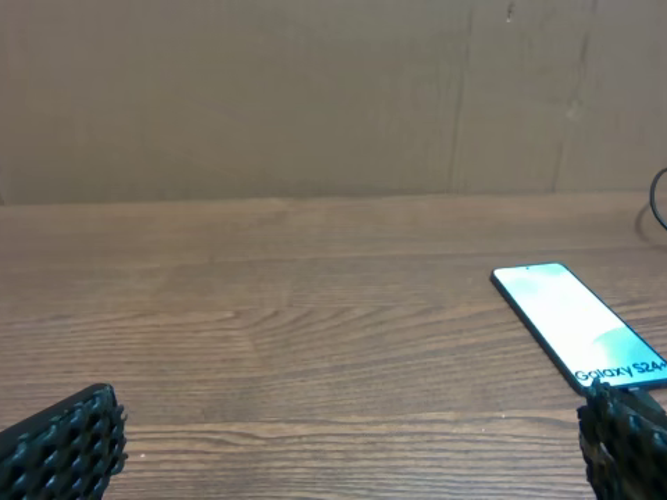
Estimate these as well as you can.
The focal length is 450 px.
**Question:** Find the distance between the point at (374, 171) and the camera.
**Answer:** 0.620m

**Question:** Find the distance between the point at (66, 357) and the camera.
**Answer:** 0.357m

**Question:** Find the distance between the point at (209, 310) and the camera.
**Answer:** 0.406m

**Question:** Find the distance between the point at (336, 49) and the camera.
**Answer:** 0.543m

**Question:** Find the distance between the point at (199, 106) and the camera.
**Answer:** 0.578m

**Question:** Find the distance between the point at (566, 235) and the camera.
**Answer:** 0.512m

